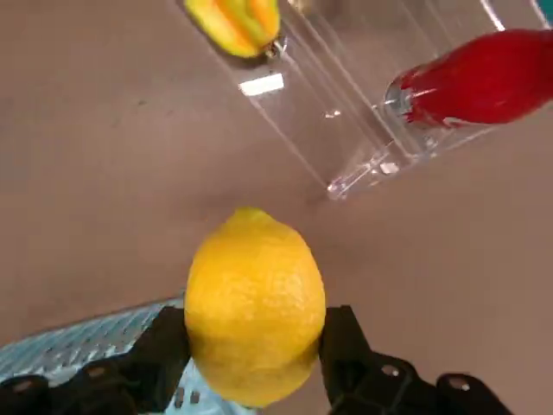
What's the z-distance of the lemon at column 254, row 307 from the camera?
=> 11.0 centimeters from the camera.
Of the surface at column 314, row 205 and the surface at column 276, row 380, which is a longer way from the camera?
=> The surface at column 314, row 205 is further away.
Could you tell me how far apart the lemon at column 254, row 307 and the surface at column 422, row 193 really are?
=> ~34.1 centimeters
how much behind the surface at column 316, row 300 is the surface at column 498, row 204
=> 28.4 centimeters, approximately.
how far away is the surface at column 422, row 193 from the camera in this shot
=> About 39.5 centimeters.
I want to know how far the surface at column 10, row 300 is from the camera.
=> Close to 38.0 centimeters.
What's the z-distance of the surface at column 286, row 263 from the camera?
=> It's about 11.9 centimeters away.
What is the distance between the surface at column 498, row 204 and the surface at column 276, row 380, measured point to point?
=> About 40.1 centimeters apart.
